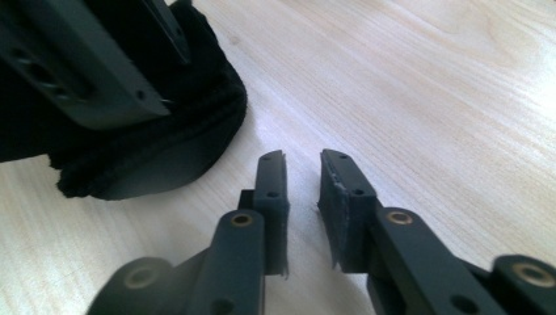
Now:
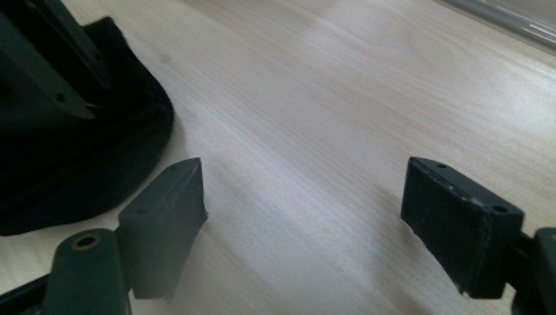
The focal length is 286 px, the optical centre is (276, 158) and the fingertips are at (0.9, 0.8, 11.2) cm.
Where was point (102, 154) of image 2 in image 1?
[186, 133]
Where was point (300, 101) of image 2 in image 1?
[370, 90]
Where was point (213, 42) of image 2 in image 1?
[281, 25]
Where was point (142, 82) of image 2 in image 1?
[220, 59]
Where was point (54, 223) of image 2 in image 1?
[147, 192]
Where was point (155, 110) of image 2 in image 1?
[233, 90]
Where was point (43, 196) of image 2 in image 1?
[136, 168]
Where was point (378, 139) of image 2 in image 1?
[449, 134]
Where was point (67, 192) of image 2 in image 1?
[155, 166]
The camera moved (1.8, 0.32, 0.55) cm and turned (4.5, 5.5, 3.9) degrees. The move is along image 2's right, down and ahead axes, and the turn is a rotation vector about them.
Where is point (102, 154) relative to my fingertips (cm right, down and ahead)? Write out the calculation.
Same point in image 1: (186, 133)
Lens distortion: small
Without the rotation = (186, 133) rotated by (-4.5, -5.5, -3.9) degrees = (154, 162)
Disparity in x = 154 − 102 = 52 px
Pixels from centre = 154 − 276 = -122 px
Depth = (focal length × move right − pixels from centre × move ahead) ÷ disparity = (286 × 1.8 − (-122) × 0.55) ÷ 52 = (514.8 − (-67.1)) ÷ 52 = 581.9 ÷ 52 = 11.2 cm
Right of the camera = (x − centre x) × depth ÷ focal length = (102 − 276) × 11.2 ÷ 286 = -6.8 cm
Down from the camera = (y − centre y) × depth ÷ focal length = (154 − 158) × 11.2 ÷ 286 = -0.2 cm
From the fingertips = (right, down, depth) − fingertips = (-6.8, -0.2, 11.2) − (0.9, 0.8, 11.2) = (-7.7, -1.0, 0.0) cm
Between the fingers? no
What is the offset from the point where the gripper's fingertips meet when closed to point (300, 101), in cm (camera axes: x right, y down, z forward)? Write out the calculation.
Same point in image 1: (370, 90)
Lens distortion: small
Without the rotation = (370, 90) rotated by (-4.5, -5.5, -3.9) degrees = (335, 110)
Disparity in x = 335 − 300 = 35 px
Pixels from centre = 335 − 276 = 59 px
Depth = (focal length × move right − pixels from centre × move ahead) ÷ disparity = (286 × 1.8 − 59 × 0.55) ÷ 35 = (514.8 − 32.45) ÷ 35 = 482.35 ÷ 35 = 13.8 cm
Right of the camera = (x − centre x) × depth ÷ focal length = (300 − 276) × 13.8 ÷ 286 = 1.2 cm
Down from the camera = (y − centre y) × depth ÷ focal length = (101 − 158) × 13.8 ÷ 286 = -2.8 cm
From the fingertips = (right, down, depth) − fingertips = (1.2, -2.8, 13.8) − (0.9, 0.8, 11.2) = (0.3, -3.6, 2.6) cm
Between the fingers? no
